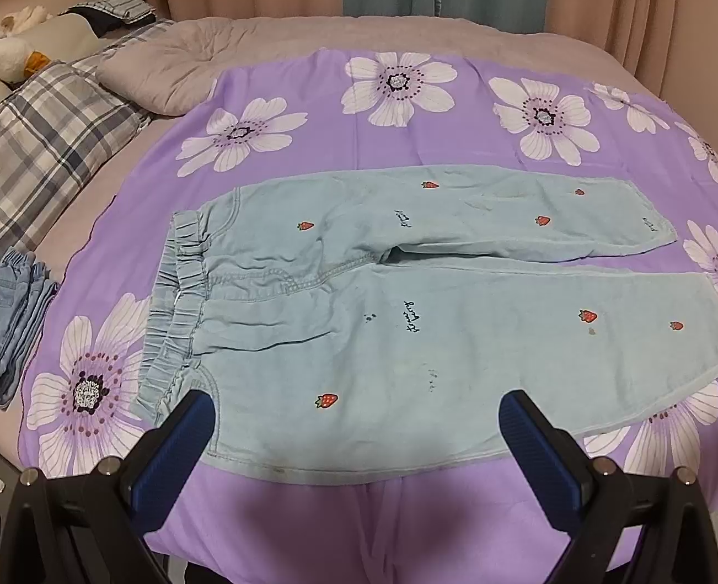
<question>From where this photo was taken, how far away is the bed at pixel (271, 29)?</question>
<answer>896 millimetres</answer>
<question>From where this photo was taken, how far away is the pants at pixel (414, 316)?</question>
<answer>292 millimetres</answer>
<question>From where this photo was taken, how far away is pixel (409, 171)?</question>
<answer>427 millimetres</answer>
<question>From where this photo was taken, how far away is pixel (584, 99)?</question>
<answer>507 millimetres</answer>
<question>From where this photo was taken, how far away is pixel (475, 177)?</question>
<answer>419 millimetres</answer>
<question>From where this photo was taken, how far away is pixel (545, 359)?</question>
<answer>258 millimetres</answer>
